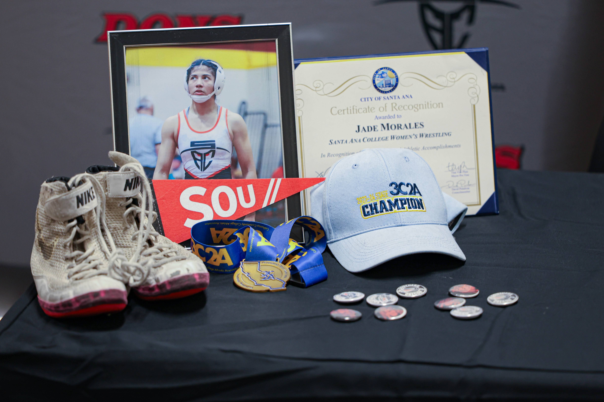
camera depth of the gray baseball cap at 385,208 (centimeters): 67
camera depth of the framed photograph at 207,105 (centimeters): 75
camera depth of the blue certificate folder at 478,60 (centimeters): 84
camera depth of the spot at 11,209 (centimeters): 110
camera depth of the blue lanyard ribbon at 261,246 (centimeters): 65
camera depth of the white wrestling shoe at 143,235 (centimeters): 60
